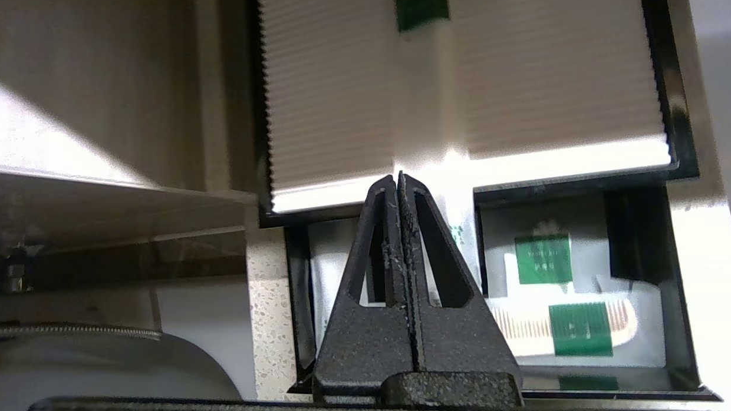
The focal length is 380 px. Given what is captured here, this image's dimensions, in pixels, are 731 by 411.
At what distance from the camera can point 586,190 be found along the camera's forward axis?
17.8 centimetres

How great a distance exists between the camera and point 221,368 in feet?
1.90

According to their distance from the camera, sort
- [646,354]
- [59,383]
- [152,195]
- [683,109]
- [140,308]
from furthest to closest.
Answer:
[59,383]
[140,308]
[152,195]
[646,354]
[683,109]

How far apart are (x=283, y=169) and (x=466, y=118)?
105 mm

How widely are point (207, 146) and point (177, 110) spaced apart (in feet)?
0.10

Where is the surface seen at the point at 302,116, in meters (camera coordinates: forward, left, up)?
(0.220, 0.036, 0.051)

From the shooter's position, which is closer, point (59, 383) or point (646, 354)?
point (646, 354)

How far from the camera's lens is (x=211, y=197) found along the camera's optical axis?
27.0cm

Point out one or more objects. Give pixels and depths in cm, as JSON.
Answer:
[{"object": "comb", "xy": [517, 327], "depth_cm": 21.8}, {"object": "pale ribbed top panel", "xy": [329, 103], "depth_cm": 21.4}]

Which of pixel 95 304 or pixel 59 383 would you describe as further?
pixel 59 383

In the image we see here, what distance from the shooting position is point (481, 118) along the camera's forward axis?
19.0 cm

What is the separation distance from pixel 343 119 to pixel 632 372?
0.650 feet

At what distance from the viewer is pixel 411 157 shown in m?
0.19

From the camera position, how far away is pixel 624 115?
0.573ft

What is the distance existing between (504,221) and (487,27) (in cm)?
10.8

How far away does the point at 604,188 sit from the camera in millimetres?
174

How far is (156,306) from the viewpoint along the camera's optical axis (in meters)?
0.61

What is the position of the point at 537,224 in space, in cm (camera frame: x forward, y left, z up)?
(22.1, -9.9, -1.1)
